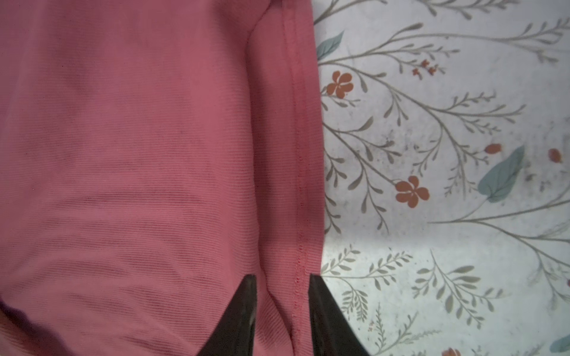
For the TCP to aim directly at the hem at pixel column 303, row 154, the required in-plane correction is 0.01 m right and 0.04 m up.
The remaining forward travel before the fingers are even with the hem at pixel column 303, row 154 is 0.06 m.
